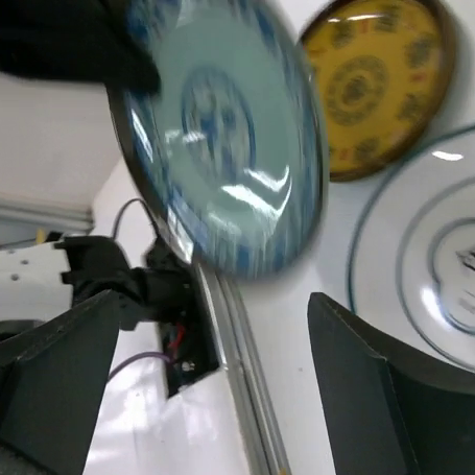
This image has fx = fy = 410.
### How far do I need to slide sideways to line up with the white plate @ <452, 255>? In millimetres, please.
Right: 145 mm.

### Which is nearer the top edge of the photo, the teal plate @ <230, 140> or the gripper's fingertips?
The teal plate @ <230, 140>.

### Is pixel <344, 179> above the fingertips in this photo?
Yes.

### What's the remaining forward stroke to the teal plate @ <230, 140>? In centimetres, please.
About 8.3 cm.

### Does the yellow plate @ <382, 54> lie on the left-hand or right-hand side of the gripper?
Right.

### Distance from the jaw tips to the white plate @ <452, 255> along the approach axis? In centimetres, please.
About 8.0 cm.

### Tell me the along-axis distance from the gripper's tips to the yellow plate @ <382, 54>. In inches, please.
About 9.1 in.

